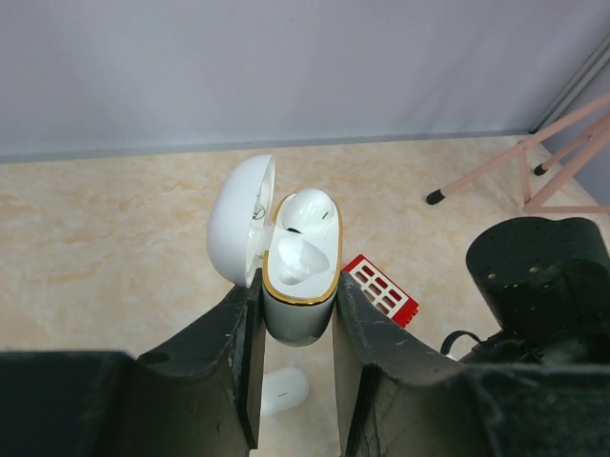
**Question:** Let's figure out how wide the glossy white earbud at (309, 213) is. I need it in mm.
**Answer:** 18 millimetres

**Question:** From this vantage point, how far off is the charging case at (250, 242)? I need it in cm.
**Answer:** 11.2 centimetres

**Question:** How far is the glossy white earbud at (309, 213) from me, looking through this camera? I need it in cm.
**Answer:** 13.1 centimetres

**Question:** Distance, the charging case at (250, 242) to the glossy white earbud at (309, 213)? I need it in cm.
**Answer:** 2.7 centimetres

